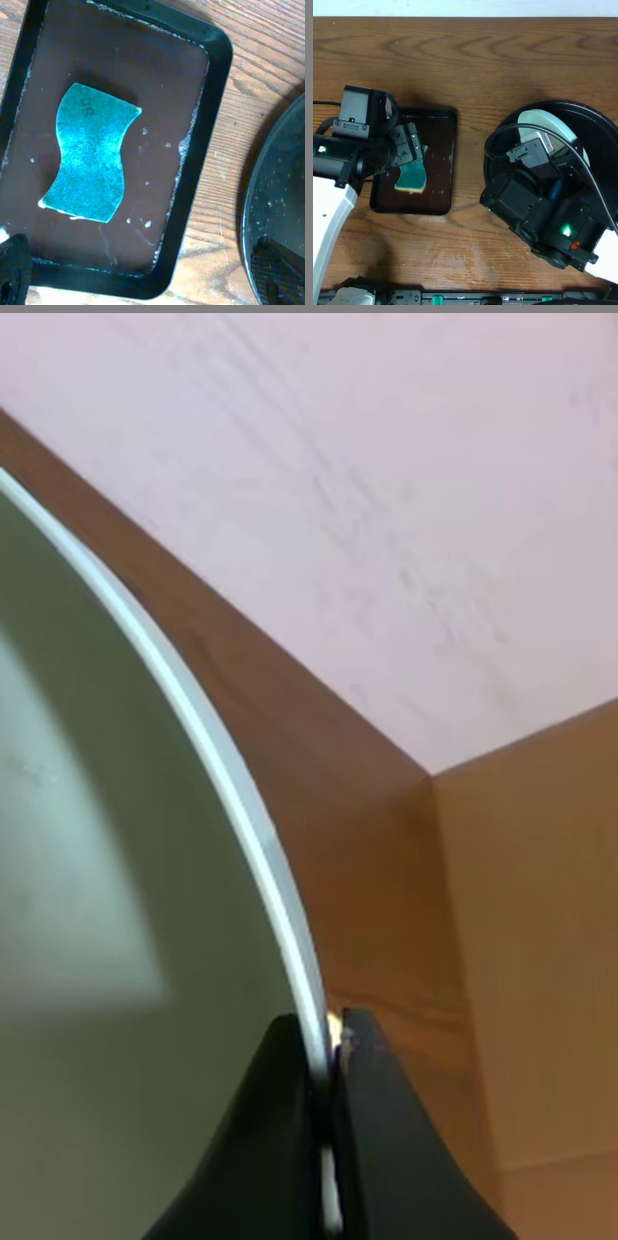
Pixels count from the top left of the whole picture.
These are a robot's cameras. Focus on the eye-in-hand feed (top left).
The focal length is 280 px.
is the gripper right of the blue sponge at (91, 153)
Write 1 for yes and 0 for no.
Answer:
1
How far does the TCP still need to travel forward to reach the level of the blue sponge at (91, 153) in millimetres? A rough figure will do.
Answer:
157 millimeters.
